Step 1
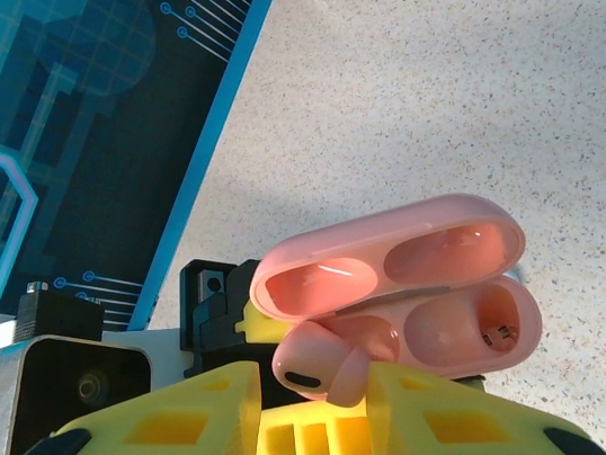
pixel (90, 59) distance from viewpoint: 0.639 m
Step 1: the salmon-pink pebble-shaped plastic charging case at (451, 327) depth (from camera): 0.104 m
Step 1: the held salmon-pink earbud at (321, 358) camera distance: 0.103 m
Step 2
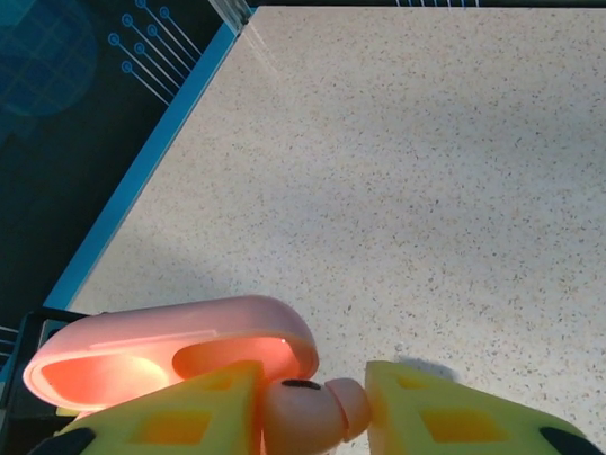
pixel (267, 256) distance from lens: 0.522 m
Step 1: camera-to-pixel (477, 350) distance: 0.101 m
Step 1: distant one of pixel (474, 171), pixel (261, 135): Pixel (261, 135)
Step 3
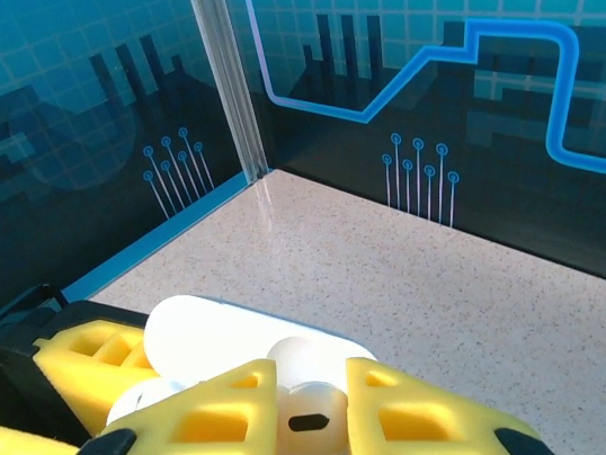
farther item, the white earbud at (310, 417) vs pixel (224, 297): Pixel (224, 297)
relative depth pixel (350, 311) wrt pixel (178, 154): -0.234 m
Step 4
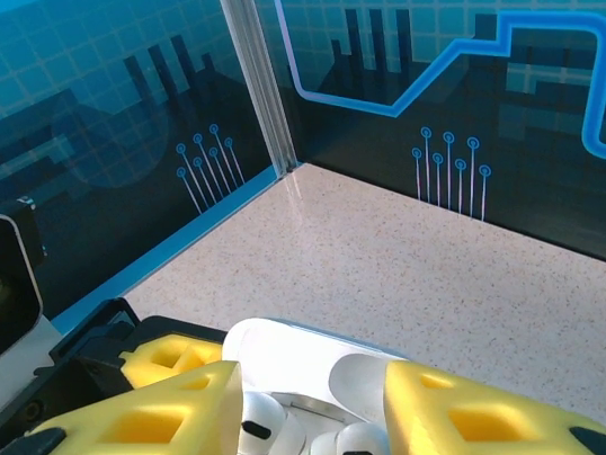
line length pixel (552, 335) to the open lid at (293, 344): 0.469 m
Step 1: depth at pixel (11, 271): 0.642 m
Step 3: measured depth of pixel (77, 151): 0.669 m
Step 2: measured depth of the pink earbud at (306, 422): 0.079 m
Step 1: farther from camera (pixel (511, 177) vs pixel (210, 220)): Pixel (210, 220)
